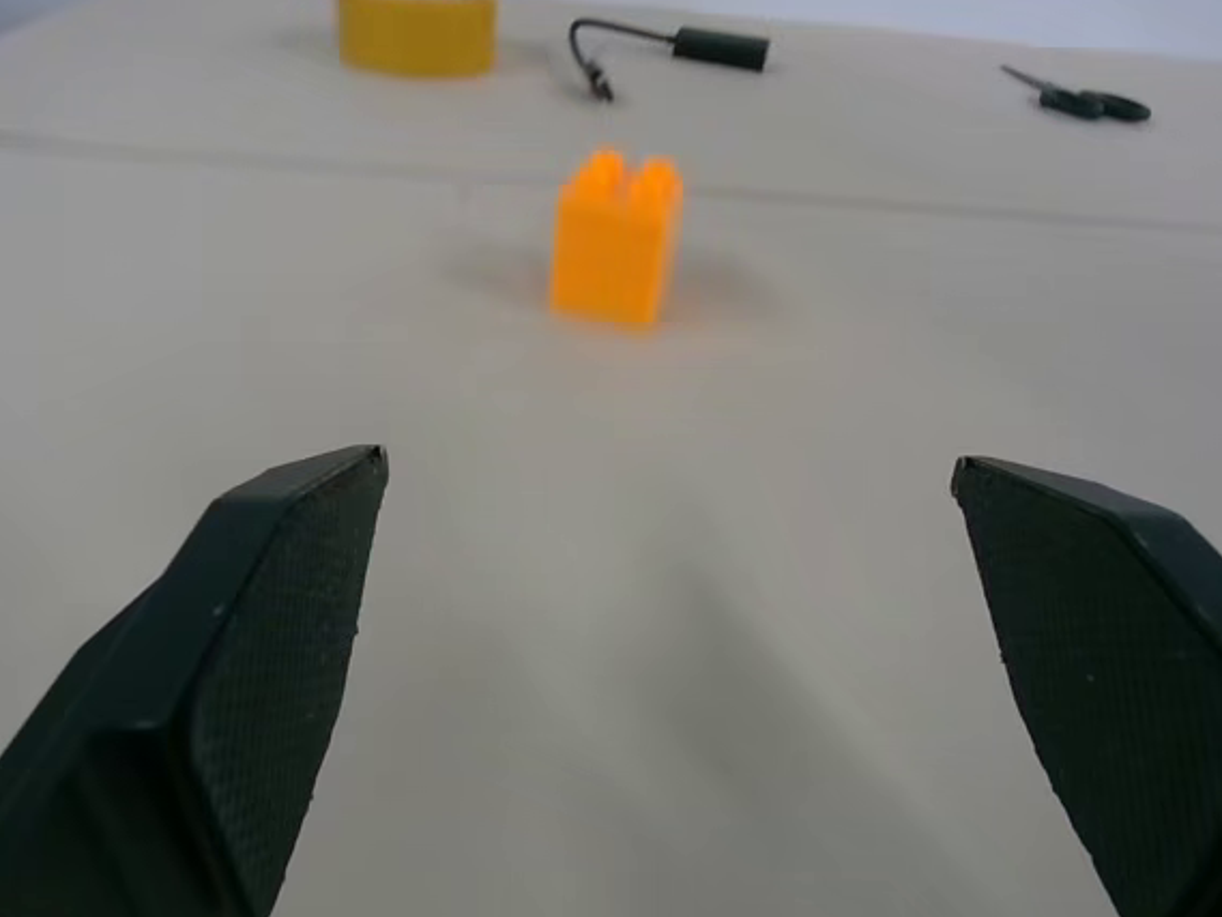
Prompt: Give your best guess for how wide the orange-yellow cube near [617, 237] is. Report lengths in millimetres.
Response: About 33 millimetres across.

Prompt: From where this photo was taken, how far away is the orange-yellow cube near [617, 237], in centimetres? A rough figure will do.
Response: That's 23 centimetres.

